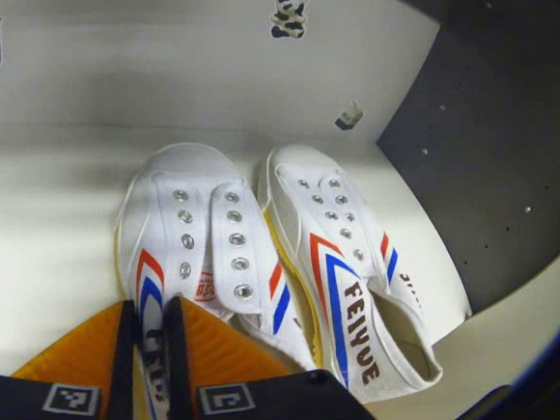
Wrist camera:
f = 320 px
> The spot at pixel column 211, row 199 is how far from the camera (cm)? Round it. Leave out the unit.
19
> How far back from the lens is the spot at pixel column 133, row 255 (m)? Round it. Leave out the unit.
0.14
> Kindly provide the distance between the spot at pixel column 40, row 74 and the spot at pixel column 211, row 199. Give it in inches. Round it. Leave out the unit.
7
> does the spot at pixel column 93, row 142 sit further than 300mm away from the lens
No.
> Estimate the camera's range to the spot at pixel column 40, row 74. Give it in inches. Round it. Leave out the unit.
6
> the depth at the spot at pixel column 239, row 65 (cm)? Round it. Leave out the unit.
24
